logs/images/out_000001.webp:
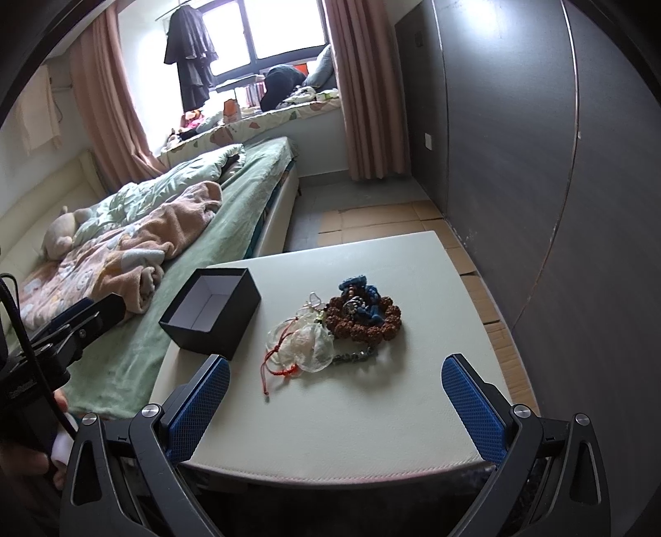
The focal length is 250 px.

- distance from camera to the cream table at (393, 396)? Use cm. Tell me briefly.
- Depth: 23.3 cm.
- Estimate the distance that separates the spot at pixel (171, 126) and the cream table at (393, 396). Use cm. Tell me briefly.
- roughly 277.3 cm
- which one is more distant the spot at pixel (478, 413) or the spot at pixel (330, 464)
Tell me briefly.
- Probably the spot at pixel (330, 464).
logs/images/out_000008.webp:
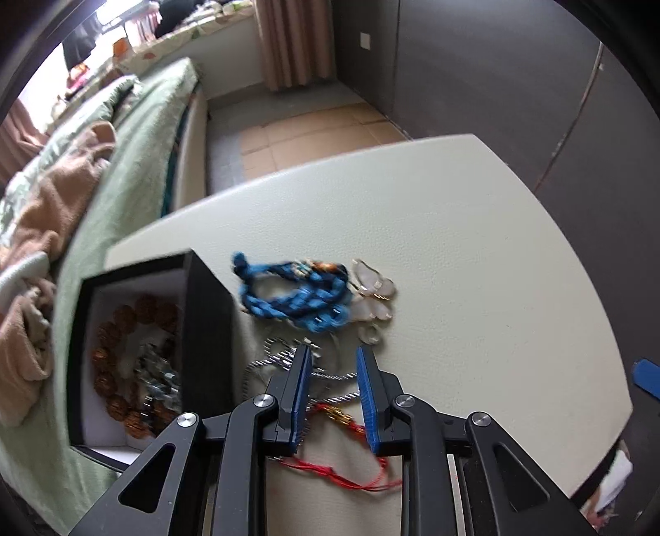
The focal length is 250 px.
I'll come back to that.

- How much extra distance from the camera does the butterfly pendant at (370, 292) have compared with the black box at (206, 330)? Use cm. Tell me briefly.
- Roughly 3.9 cm.
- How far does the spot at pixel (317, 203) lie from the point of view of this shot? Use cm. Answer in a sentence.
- That's 19.4 cm.
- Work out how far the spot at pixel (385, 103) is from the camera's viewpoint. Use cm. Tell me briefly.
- 93.3 cm from the camera.
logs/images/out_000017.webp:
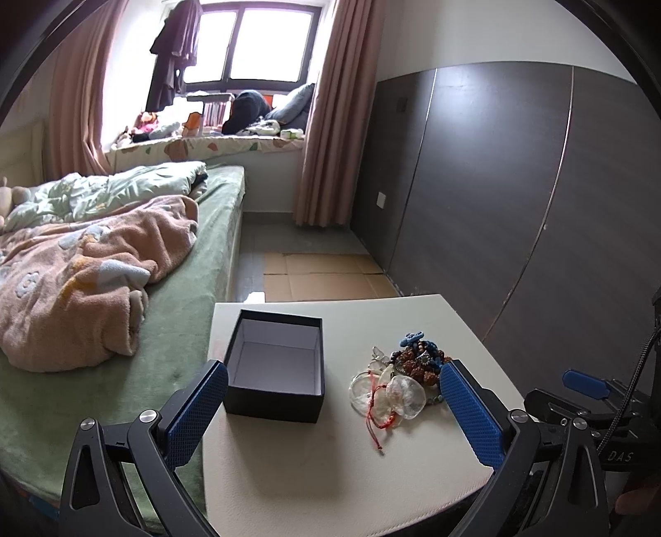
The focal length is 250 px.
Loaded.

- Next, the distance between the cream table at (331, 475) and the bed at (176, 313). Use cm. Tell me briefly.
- About 32.0 cm apart.
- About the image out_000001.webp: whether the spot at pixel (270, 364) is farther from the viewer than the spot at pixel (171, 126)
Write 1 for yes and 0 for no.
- 0
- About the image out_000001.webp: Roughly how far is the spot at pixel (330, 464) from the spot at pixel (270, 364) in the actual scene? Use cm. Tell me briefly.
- Close to 14.0 cm.
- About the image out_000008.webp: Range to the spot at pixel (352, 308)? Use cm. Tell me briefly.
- 15.0 cm or so.
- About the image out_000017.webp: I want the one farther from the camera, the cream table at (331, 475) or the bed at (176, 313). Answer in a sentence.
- The bed is more distant.
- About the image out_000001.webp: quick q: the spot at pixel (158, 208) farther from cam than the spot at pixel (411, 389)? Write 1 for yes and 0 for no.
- 1
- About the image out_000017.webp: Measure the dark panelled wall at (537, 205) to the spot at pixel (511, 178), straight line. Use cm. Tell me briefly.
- Approximately 13.9 cm.
